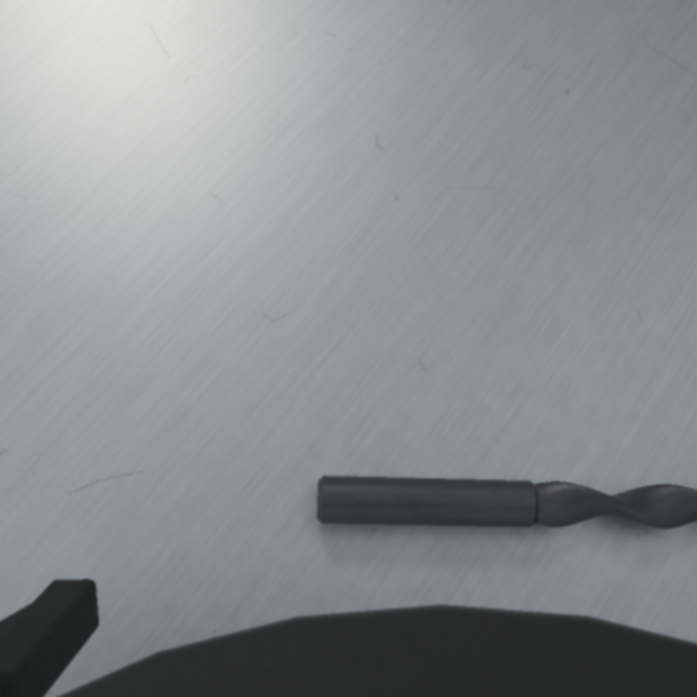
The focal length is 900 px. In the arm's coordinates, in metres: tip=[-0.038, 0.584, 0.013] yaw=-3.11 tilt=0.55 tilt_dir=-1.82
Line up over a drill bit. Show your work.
Drill bit: at (530, 503)
Going straight down, the gripper lands at: (390, 625)
Error right in the picture ≈ 0.029 m
Error up in the picture ≈ 0.025 m
Picture right, in the arm's axes = (cos(yaw), sin(yaw)) = (cos(-3.11), sin(-3.11)) = (-1.000, -0.032)
Picture up, in the arm's axes = (-sin(yaw), cos(yaw)) = (0.032, -1.000)
Move = error right × picture right + error up × picture up = 0.029 × (-1.000, -0.032) + 0.025 × (0.032, -1.000) = (-0.028, -0.026) m
Target = tip + move = (-0.038, 0.584) + (-0.028, -0.026) = (-0.066, 0.558) m
Length of the move = √((-0.028)² + (-0.026)²) = 0.038 m
Already lined up (within 0.02 m)? 0.038 ≥ 0.02, so no
